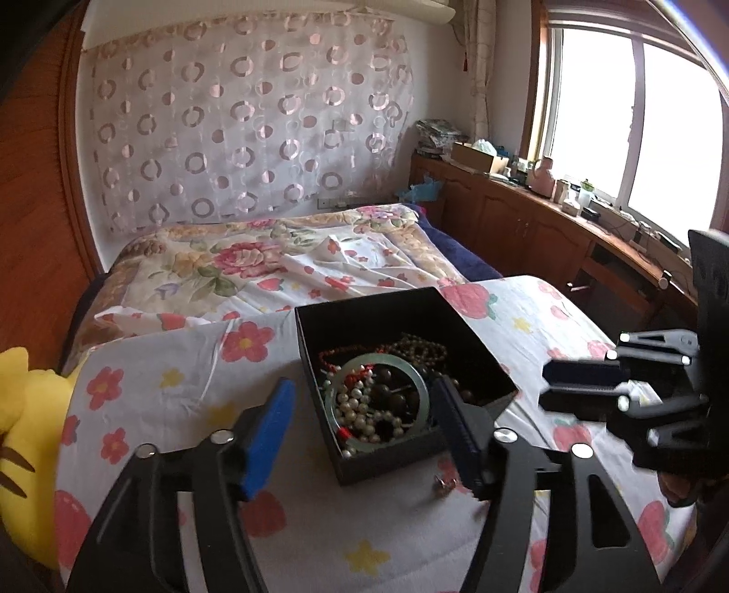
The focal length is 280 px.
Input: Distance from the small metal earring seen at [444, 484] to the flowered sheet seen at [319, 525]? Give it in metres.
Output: 0.09 metres
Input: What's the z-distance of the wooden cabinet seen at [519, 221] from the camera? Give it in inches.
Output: 50 inches
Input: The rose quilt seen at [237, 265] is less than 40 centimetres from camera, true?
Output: No
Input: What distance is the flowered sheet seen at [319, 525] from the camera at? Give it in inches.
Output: 5 inches
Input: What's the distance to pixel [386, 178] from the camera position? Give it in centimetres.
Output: 193 centimetres
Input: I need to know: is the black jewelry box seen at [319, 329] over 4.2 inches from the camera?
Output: Yes
